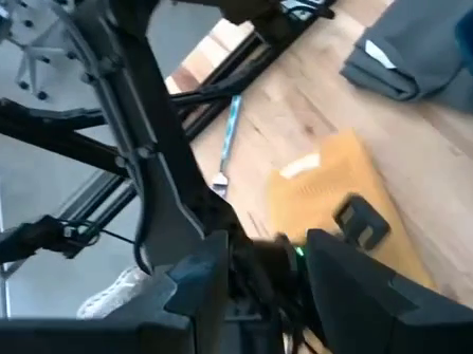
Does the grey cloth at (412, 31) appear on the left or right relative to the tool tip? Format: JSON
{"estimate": "right"}

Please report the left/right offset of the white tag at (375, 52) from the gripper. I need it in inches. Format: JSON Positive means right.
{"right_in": 7}

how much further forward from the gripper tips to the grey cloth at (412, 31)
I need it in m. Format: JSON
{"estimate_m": 0.38}

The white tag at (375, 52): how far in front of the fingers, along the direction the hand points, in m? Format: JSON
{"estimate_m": 0.39}

